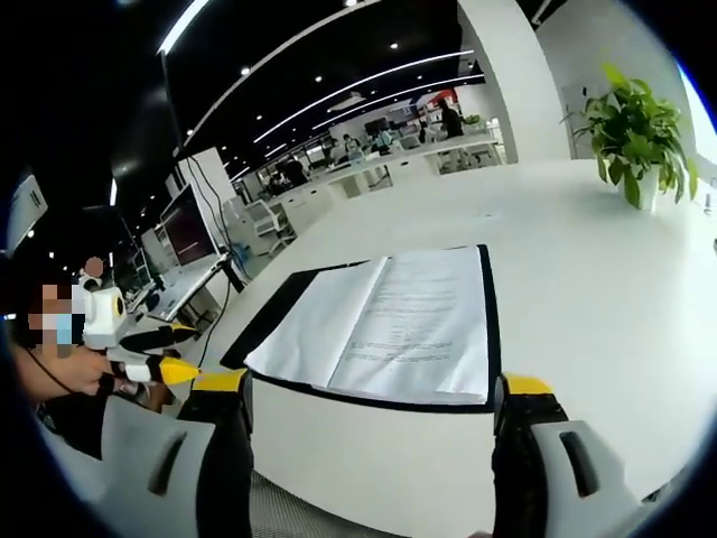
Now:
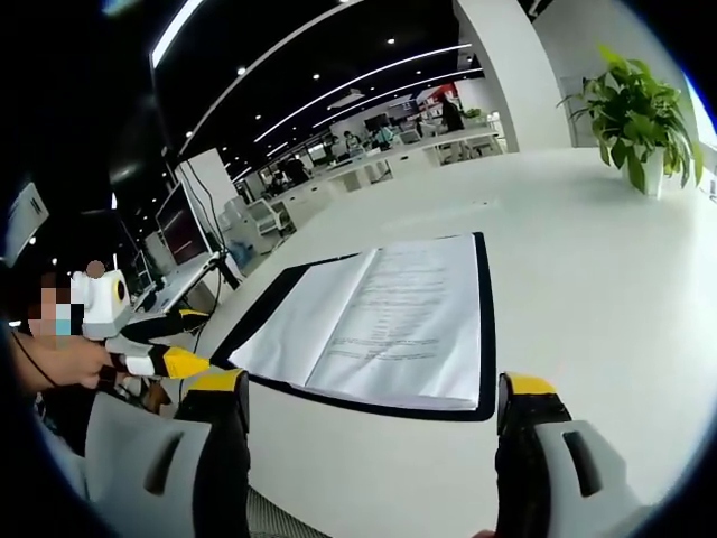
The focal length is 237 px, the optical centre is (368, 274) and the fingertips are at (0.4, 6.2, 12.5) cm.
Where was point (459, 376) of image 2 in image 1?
[472, 375]
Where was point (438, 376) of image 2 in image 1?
[453, 374]
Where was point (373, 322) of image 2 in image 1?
[389, 327]
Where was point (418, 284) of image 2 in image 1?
[429, 292]
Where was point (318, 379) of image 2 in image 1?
[340, 380]
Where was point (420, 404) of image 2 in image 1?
[437, 399]
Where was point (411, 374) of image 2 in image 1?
[428, 374]
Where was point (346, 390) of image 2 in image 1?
[368, 390]
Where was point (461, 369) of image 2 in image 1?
[472, 368]
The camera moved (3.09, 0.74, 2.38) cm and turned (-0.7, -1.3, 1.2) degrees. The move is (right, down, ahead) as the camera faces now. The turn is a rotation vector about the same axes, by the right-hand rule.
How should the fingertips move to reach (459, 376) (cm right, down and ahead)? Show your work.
Match in image 1: (472, 375)
Lens distortion: too large to triangulate
Depth ~ 18.0 cm
Right of the camera ~ 7.9 cm
Down from the camera ~ 8.9 cm
Offset = (right, down, depth) - fingertips = (7.9, 8.9, 18.0) - (0.4, 6.2, 12.5) = (7.5, 2.7, 5.5) cm
Would closing now pinch that exact spot? no
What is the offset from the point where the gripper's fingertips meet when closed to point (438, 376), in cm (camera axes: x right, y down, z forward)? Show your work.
Match in image 1: (453, 374)
Lens distortion: too large to triangulate
Depth ~ 18.8 cm
Right of the camera ~ 6.2 cm
Down from the camera ~ 9.0 cm
Offset = (right, down, depth) - fingertips = (6.2, 9.0, 18.8) - (0.4, 6.2, 12.5) = (5.8, 2.8, 6.3) cm
Would closing now pinch that exact spot? no
